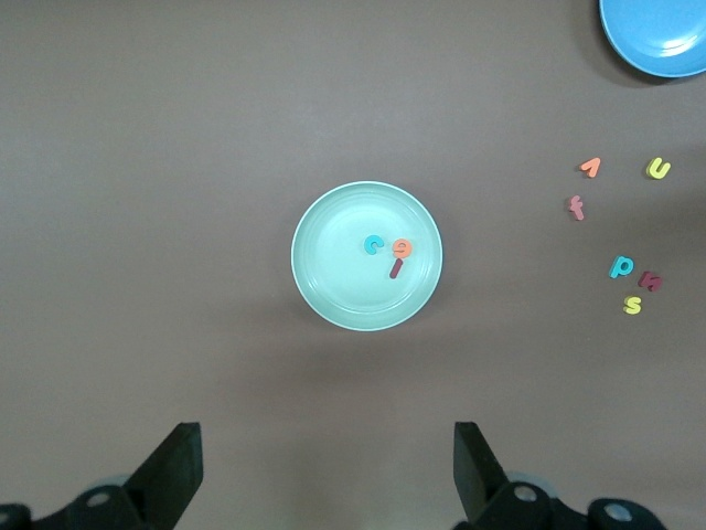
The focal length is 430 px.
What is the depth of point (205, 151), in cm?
55.9
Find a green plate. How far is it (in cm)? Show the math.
Pixel: (344, 275)
Endpoints: (291, 256), (441, 256)
Size in pixels = 441 - 291 = 150 px
True size ~ 19.6 cm
Distance = focal length * true size / size in pixels = 430 * 19.6 / 150 = 56.2 cm
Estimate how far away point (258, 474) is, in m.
0.636
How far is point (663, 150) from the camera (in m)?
0.556
